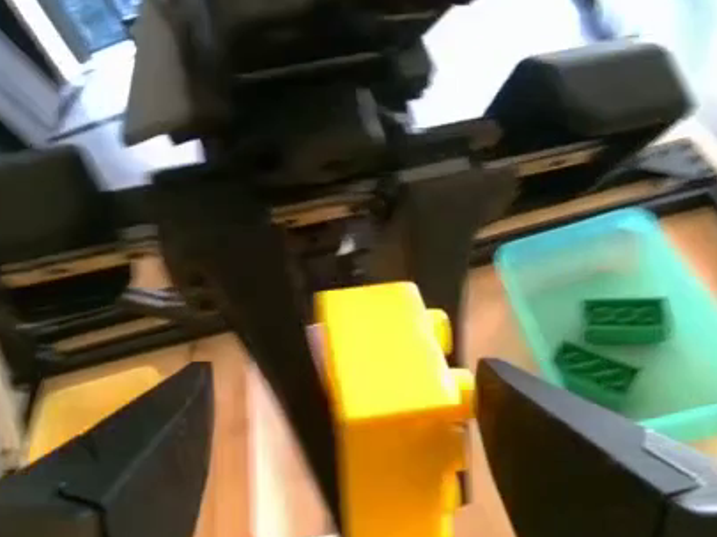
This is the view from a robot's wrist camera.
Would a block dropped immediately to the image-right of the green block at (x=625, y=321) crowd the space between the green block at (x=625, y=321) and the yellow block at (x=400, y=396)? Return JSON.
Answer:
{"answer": "no"}
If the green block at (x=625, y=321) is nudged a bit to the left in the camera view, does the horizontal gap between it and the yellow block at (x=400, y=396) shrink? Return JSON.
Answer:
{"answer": "yes"}
